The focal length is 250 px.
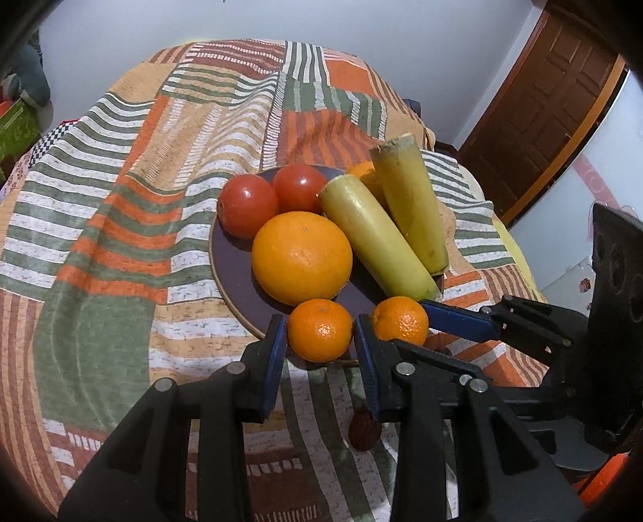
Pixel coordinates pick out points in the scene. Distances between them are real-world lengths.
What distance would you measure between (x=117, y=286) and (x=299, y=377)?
140 millimetres

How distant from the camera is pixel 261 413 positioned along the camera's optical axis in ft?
0.208

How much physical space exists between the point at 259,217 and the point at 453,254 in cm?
21.0

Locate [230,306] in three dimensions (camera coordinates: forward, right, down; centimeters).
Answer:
(13.6, -5.4, 2.8)

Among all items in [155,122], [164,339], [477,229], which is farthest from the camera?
[477,229]

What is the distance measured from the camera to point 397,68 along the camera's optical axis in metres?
1.119

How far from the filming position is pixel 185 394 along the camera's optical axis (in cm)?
6.2

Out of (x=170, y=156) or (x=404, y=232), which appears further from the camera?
(x=170, y=156)

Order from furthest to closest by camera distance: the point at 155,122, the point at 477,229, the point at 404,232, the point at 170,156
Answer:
the point at 477,229 > the point at 155,122 > the point at 170,156 > the point at 404,232

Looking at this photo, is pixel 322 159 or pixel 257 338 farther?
pixel 322 159

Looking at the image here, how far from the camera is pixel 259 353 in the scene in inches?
3.39

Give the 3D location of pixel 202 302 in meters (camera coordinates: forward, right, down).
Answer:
(0.142, -0.076, 0.027)

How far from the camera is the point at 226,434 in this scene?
1.85 inches

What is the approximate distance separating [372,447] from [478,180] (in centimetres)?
217.3

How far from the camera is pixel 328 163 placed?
26.3 cm

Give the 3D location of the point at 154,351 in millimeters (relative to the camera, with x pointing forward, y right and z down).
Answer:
(114, -100, 54)

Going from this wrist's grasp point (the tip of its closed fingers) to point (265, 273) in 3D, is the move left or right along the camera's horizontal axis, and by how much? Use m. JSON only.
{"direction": "left", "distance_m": 0.032}

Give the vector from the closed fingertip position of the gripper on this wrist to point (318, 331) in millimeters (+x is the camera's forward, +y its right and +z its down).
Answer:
(-21, -2, -2)

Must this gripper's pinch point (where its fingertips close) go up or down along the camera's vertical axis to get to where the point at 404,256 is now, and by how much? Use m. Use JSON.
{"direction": "up", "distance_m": 0.037}

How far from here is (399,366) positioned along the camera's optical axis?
0.076 meters

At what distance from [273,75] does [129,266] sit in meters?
0.371

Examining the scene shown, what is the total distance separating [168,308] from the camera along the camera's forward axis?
0.140m

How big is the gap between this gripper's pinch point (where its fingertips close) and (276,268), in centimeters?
3.9

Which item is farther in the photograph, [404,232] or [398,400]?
[404,232]

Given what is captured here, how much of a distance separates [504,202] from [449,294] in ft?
6.151

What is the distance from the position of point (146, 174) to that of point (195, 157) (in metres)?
0.061

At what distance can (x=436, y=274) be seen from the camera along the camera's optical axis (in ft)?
0.579
